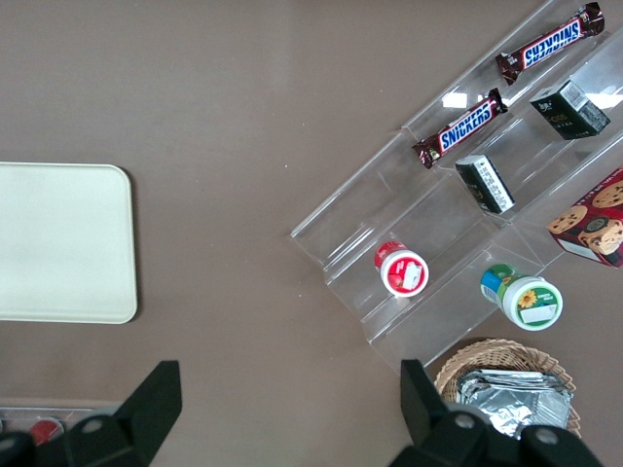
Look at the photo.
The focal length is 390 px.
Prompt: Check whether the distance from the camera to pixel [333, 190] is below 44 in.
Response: yes

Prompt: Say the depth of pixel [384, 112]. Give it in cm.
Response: 57.8 cm

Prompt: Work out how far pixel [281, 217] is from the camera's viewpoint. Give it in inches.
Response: 23.9 in

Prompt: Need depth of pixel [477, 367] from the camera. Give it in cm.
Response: 61.8 cm

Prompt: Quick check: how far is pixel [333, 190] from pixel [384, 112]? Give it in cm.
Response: 13.8 cm

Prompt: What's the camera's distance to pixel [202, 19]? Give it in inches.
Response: 22.1 in

